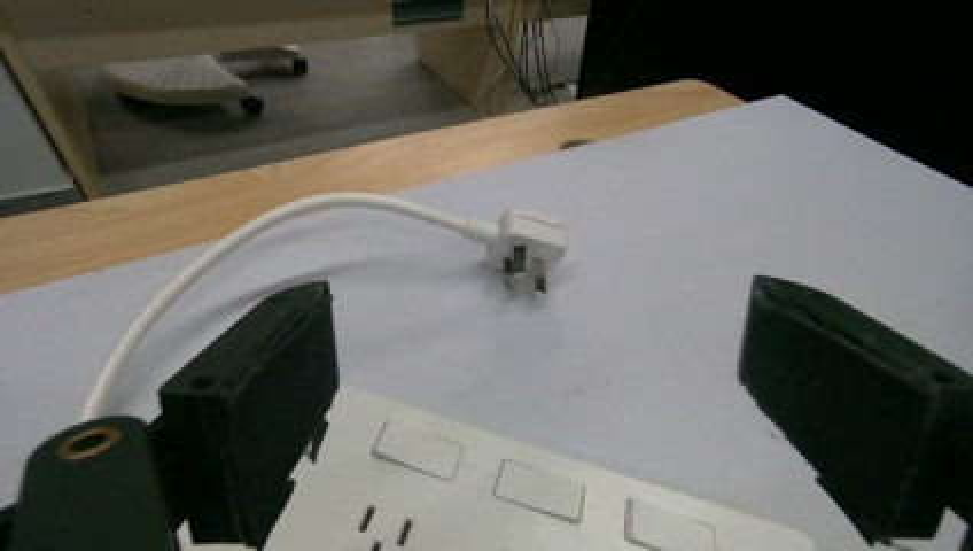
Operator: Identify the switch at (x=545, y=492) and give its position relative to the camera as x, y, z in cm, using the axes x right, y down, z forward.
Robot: [1.9, 7.3, 16.6]
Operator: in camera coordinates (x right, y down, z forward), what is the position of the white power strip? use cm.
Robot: [-2.3, 6.9, 16.4]
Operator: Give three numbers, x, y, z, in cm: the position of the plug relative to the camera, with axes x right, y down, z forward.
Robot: [2.1, -1.5, 25.3]
